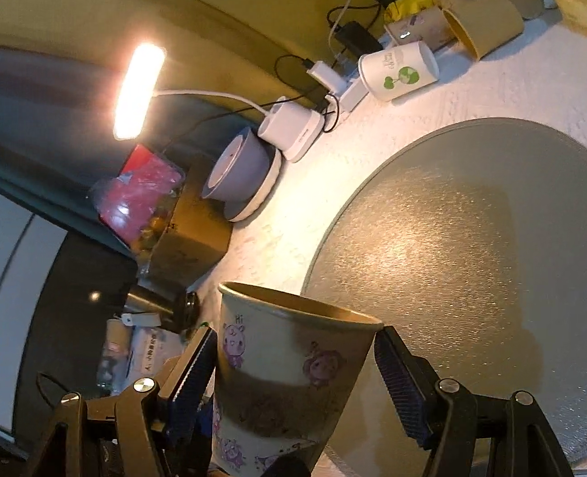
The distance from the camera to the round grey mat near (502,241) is 15 cm.
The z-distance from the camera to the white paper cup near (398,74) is 27 cm.
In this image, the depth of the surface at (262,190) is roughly 49 cm.
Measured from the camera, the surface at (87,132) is 50 cm away.
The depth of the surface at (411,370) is 8 cm.
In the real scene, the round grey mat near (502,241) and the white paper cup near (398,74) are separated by 23 cm, point to point.
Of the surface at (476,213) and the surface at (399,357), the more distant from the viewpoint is the surface at (476,213).
